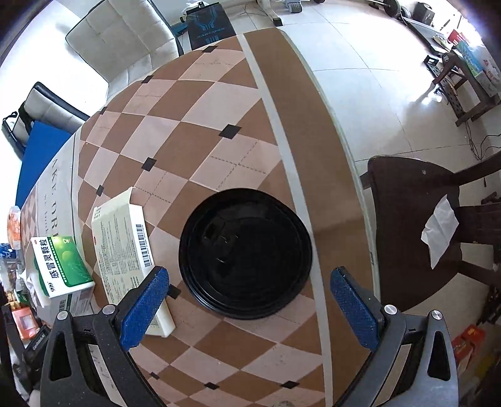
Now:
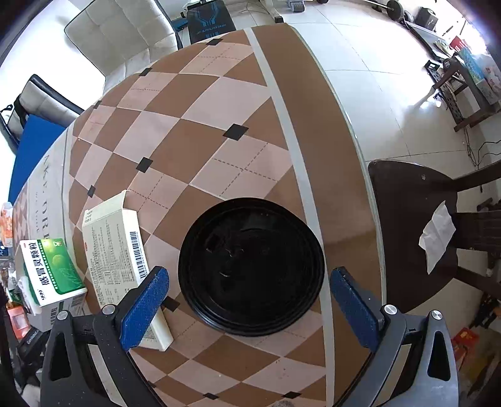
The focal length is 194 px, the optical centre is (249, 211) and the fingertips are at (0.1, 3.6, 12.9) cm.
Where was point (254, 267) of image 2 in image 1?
[248, 253]
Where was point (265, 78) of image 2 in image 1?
[256, 81]
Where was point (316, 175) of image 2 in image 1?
[304, 168]
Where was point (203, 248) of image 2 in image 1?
[202, 236]
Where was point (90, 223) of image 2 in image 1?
[99, 219]
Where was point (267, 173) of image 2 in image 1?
[258, 167]
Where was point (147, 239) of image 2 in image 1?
[151, 231]
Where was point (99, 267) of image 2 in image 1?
[107, 259]
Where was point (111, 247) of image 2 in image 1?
[118, 239]
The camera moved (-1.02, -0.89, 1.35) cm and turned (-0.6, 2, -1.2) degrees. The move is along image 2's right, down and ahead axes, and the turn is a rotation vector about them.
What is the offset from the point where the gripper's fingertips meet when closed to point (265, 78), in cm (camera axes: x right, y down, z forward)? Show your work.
Match in image 1: (256, 81)
Lens distortion: large, but it has little effect on this depth
With the camera's turn undone = (256, 81) rotated by (0.6, -2, 1.2) degrees = (252, 78)
Shift in x = 252 - 265 = -13 px
Pixels from centre = 252 - 249 = 3 px
Depth = (focal length * move right - pixels from centre * move ahead) / shift = (194 * (-1.02) - 3 * 1.35) / (-13) = (-197.88 - 4.05) / (-13) = -201.93 / (-13) = 15.5 cm
Right of the camera: about 1.6 cm
Down from the camera: about -13.0 cm
From the fingertips = (right, down, depth) - fingertips = (1.6, -13.0, 15.5) - (0.1, 3.6, 12.9) = (1.5, -16.6, 2.6) cm
Between the fingers? no
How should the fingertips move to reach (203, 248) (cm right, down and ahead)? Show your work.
Match in image 1: (202, 236)
Lens distortion: small
With the camera's turn undone = (202, 236) rotated by (0.6, -2, 1.2) degrees = (194, 233)
Shift in y = 233 - 248 = -15 px
Pixels from centre = 233 - 211 = 22 px
Depth = (focal length * move down - pixels from centre * move ahead) / shift = (194 * (-0.89) - 22 * 1.35) / (-15) = (-172.66 - 29.7) / (-15) = -202.36 / (-15) = 13.5 cm
Right of the camera = (x - centre x) * depth / focal length = (203 - 249) * 13.5 / 194 = -3.2 cm
Down from the camera = (y - centre y) * depth / focal length = (248 - 211) * 13.5 / 194 = 2.6 cm
From the fingertips = (right, down, depth) - fingertips = (-3.2, 2.6, 13.5) - (0.1, 3.6, 12.9) = (-3.3, -1.0, 0.6) cm
Between the fingers? maybe
